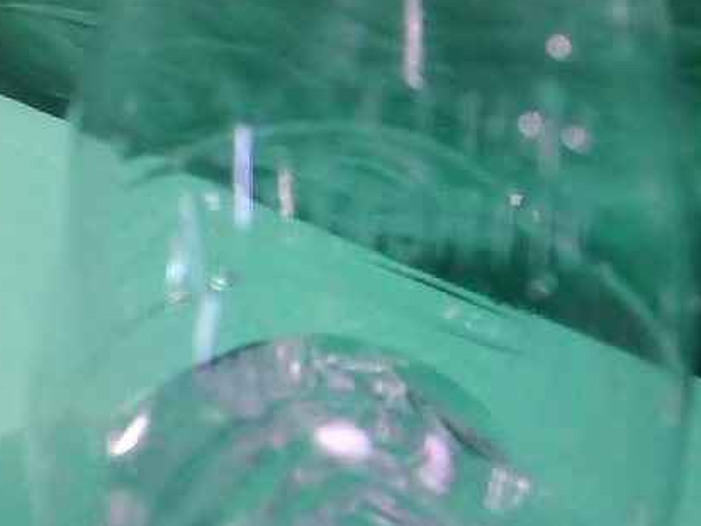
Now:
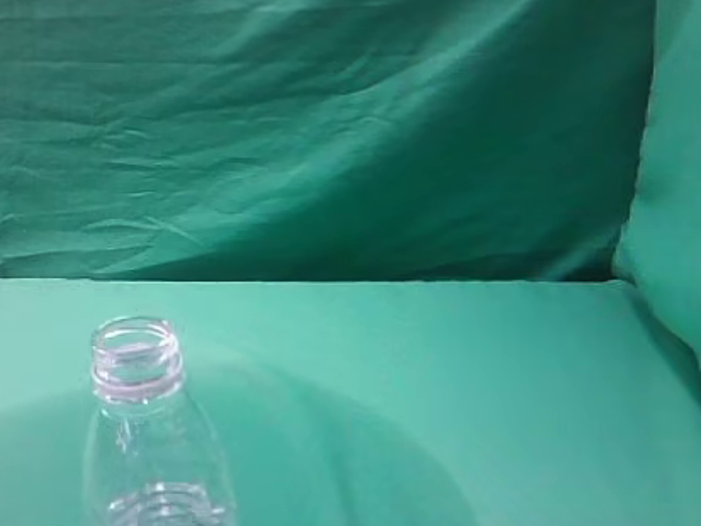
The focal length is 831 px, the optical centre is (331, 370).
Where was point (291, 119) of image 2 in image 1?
[669, 114]
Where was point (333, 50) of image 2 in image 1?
out of view
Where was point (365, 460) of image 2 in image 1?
out of view
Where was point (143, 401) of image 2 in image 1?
out of view
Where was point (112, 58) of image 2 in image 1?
out of view
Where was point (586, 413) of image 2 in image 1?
out of view
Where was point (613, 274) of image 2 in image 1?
out of view
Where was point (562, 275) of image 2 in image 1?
out of view
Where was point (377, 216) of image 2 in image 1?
out of view
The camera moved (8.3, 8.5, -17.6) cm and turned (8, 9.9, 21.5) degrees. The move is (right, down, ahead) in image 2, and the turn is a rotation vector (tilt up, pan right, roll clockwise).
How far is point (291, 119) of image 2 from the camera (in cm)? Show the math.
Same point in image 1: (669, 114)
Lens distortion: small
Corrected for the turn = (669, 114) rotated by (-8, -9.9, -21.5) degrees = (419, 171)
Disparity in x = 419 − 291 = 128 px
Pixels from centre = 419 − 331 = 88 px
Depth = (focal length × move right − pixels from centre × move ahead) / disparity = (831 × 8.3 − 88 × (-17.6)) / 128 = (6897.3 − (-1548.8)) / 128 = 8446.1 / 128 = 66.0 cm
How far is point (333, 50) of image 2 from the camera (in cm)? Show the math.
Same point in image 1: out of view, so can't triangulate
Depth by eye ≈ 63.2 cm
